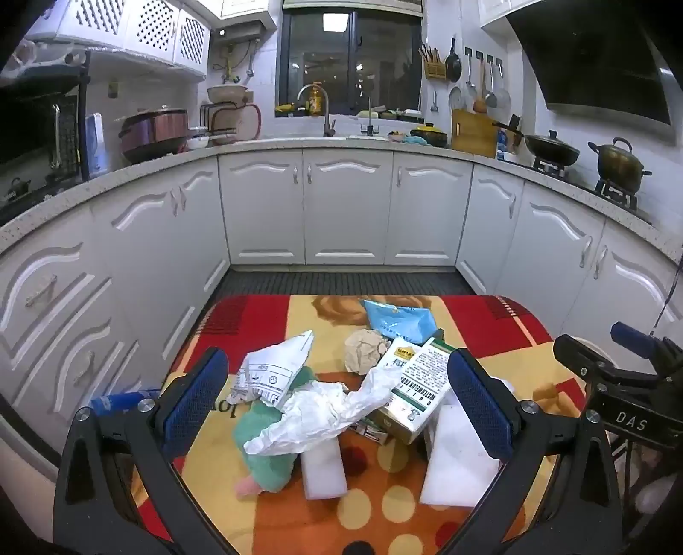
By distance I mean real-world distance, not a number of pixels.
direct distance the point at (122, 194)–the point at (315, 369) - 71.5 cm
depth margin the point at (489, 231) over the point at (122, 194) - 61.8 cm
the point at (361, 323) camera depth - 38.8 cm
closer one (the point at (503, 93), the point at (165, 410)) - the point at (165, 410)
estimated depth of the point at (529, 293) - 84.7 cm
the point at (315, 369) depth from viewpoint - 31.1 cm
